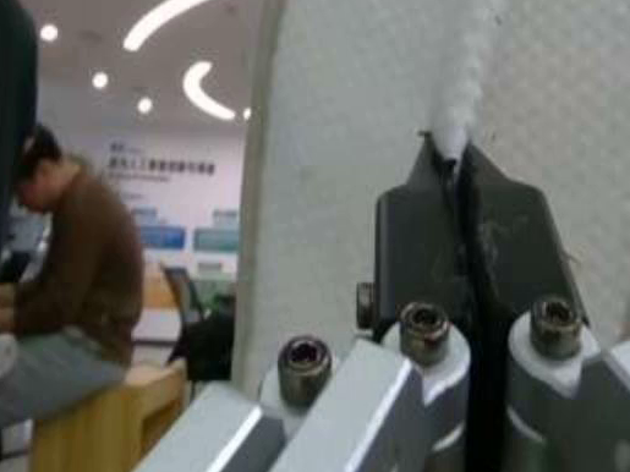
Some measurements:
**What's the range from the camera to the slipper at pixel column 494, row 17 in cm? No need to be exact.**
approx. 14 cm

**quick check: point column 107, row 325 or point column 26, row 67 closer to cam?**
point column 26, row 67

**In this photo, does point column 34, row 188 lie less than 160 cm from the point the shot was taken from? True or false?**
false

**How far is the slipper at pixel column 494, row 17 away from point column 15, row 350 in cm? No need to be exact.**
approx. 211 cm

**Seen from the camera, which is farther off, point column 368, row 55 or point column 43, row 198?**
point column 43, row 198

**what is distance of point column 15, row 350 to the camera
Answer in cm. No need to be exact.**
approx. 200 cm

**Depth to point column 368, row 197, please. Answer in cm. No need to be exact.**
approx. 16 cm

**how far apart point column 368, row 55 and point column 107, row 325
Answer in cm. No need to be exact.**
approx. 205 cm

